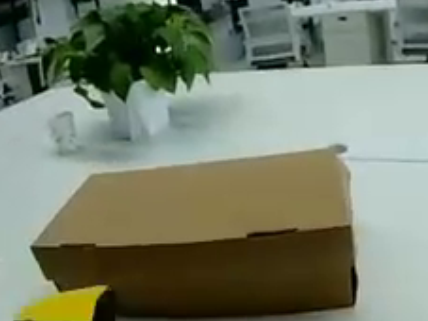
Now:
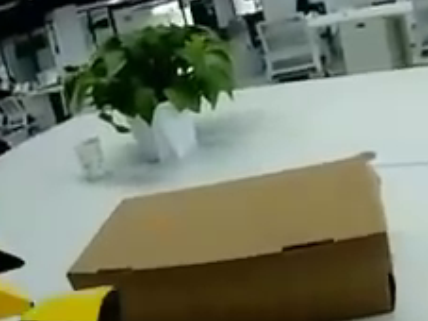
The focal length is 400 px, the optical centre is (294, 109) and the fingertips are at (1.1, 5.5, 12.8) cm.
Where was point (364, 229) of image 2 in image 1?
[330, 221]
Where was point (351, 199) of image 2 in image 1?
[320, 190]
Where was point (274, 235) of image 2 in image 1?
[241, 221]
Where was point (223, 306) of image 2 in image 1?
[185, 289]
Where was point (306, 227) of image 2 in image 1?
[273, 215]
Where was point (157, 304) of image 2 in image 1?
[119, 283]
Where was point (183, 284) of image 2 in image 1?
[147, 264]
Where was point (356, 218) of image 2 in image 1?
[323, 209]
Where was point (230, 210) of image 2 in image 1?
[197, 193]
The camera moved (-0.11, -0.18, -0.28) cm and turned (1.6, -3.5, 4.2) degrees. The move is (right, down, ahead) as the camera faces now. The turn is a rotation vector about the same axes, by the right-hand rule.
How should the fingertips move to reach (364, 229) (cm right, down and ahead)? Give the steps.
Same point in image 1: (330, 221)
Lens distortion: small
Corrected for the turn = (330, 221) rotated by (-1.6, 3.5, -4.2) degrees = (364, 230)
Shift in y = 230 − 229 = 1 px, too small to triangulate
Depth ≈ 29.4 cm
Right of the camera ≈ 5.4 cm
Down from the camera ≈ 9.2 cm
From the fingertips = (right, down, depth) − fingertips = (5.4, 9.2, 29.4) − (1.1, 5.5, 12.8) = (4.3, 3.7, 16.6) cm
Between the fingers? no
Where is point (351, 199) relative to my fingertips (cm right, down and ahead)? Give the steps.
Same point in image 1: (320, 190)
Lens distortion: small
Corrected for the turn = (320, 190) rotated by (-1.6, 3.5, -4.2) degrees = (351, 199)
Shift in x = 351 − 351 = 0 px, too small to triangulate
Depth ≈ 34.6 cm
Right of the camera = (x − centre x) × depth / focal length = (351 − 294) × 34.6 / 400 = 4.9 cm
Down from the camera = (y − centre y) × depth / focal length = (199 − 109) × 34.6 / 400 = 7.8 cm
From the fingertips = (right, down, depth) − fingertips = (4.9, 7.8, 34.6) − (1.1, 5.5, 12.8) = (3.8, 2.3, 21.8) cm
Between the fingers? no
